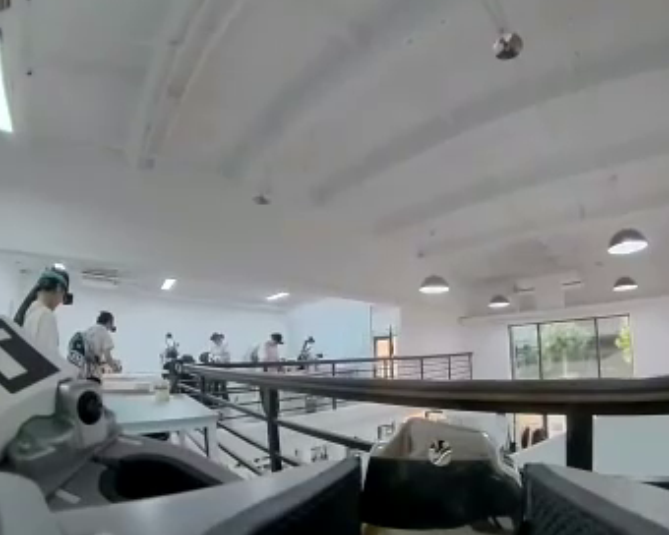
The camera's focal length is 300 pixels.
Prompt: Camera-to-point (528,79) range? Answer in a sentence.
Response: In camera coordinates, point (528,79) has a depth of 2.34 metres.

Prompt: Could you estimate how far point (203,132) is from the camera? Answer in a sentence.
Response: The z-distance from the camera to point (203,132) is 3.70 metres.

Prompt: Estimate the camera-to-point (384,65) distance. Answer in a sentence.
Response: Point (384,65) is at a depth of 2.63 metres.

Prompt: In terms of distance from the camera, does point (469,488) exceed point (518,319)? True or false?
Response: False

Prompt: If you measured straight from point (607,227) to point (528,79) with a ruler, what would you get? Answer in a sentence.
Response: A string stretched from point (607,227) to point (528,79) would measure 2.94 metres.

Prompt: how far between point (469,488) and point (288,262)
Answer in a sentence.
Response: The straight-line distance between point (469,488) and point (288,262) is 5.22 metres.

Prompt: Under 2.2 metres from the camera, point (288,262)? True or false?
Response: False

